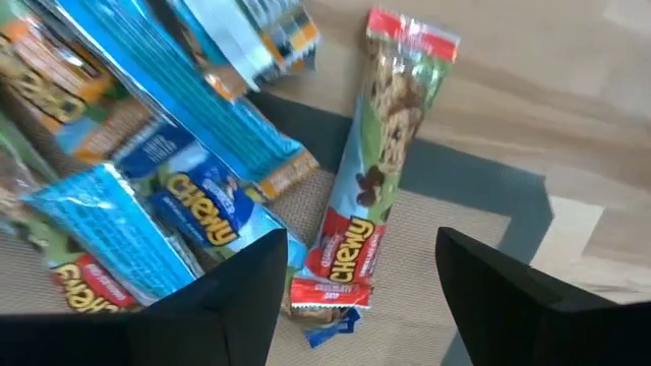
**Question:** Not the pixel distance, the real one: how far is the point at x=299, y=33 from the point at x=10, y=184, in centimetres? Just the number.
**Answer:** 12.3

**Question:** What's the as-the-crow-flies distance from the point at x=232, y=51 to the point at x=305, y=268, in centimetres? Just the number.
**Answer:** 9.7

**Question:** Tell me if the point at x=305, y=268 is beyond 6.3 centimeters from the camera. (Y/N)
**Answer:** Y

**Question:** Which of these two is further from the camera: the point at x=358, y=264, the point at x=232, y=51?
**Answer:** point at x=358, y=264

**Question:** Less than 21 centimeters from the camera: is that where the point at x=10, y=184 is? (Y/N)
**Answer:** Y

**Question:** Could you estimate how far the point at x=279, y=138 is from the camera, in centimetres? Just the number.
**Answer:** 14.0

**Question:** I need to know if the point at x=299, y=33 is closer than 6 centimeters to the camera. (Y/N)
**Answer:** N

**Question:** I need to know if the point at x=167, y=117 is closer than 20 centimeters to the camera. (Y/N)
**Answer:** Y

